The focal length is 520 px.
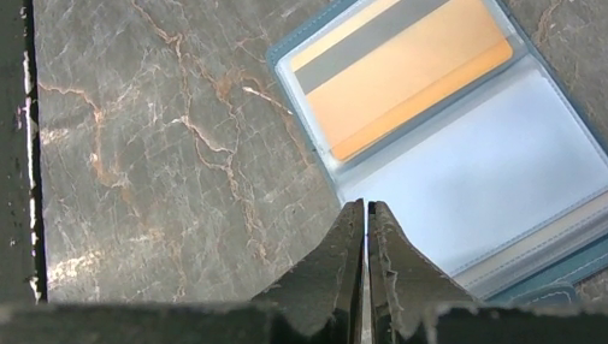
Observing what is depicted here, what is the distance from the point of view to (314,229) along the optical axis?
0.769 feet

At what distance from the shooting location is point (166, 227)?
10.86 inches

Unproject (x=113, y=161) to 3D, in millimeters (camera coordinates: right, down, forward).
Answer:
(-103, -6, 302)

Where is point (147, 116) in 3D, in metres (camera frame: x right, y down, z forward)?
(-0.084, -0.031, 0.295)

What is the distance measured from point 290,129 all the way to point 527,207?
116 millimetres

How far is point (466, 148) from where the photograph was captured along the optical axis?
192mm

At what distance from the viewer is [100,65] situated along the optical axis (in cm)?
32.0

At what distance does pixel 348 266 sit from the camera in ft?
0.312

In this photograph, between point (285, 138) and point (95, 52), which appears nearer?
point (285, 138)

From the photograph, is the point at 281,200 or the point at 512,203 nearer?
the point at 512,203

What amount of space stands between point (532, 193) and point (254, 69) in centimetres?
14.9

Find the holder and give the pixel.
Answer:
(538, 164)

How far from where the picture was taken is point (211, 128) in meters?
0.272

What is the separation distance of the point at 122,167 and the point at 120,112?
32 mm

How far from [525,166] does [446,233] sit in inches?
1.50

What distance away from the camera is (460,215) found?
0.189m

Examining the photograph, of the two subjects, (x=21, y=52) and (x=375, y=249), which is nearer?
(x=375, y=249)

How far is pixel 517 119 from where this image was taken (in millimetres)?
184
